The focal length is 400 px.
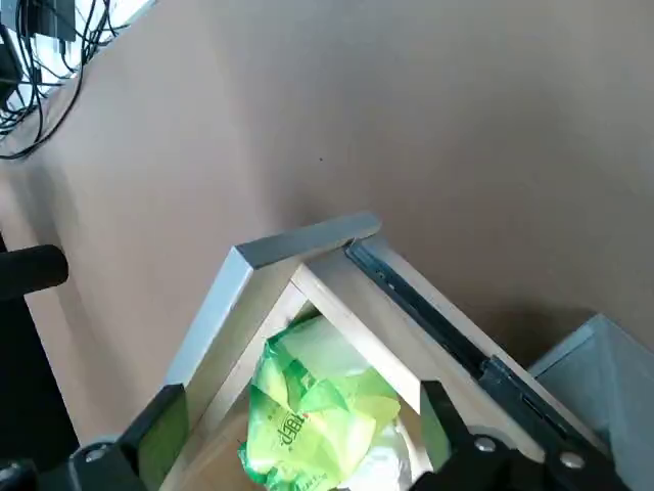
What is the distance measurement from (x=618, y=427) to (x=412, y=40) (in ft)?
1.219

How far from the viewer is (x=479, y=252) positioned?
41.8cm

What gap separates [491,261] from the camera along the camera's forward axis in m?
0.414

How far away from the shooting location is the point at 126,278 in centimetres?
75.4

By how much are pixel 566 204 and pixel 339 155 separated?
0.245 metres

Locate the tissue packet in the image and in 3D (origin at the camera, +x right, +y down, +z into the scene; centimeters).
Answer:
(313, 408), at (-0.8, 8.8, 21.5)

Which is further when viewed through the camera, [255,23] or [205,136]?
[205,136]

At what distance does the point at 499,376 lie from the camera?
0.220 meters

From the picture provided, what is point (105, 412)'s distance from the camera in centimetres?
91.4

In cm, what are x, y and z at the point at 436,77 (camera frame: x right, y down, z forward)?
(11.0, -17.3, 40.1)

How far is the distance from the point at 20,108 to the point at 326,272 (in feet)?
2.973

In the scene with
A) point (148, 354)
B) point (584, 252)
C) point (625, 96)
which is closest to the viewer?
point (625, 96)

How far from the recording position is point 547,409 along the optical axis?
21.8cm

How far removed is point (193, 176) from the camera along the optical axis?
60.3 cm

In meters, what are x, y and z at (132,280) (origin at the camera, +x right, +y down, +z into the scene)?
(-0.370, 0.063, 0.744)

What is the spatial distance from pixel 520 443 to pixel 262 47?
492 millimetres

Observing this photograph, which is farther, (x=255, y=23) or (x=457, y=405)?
(x=255, y=23)

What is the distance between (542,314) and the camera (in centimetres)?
40.0
